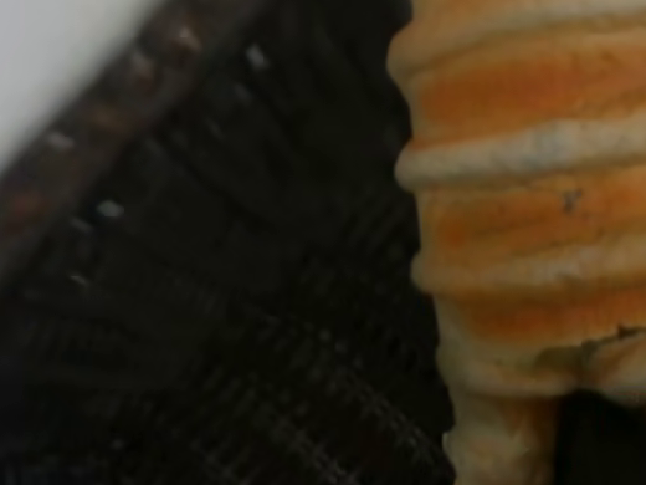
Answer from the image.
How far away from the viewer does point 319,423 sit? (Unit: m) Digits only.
0.233
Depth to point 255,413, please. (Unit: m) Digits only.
0.237
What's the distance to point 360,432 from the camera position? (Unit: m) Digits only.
0.231
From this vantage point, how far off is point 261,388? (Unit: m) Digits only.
0.238
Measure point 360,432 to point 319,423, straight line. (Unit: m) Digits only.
0.013
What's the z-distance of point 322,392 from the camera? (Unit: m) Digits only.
0.235
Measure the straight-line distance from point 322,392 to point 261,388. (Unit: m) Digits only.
0.019
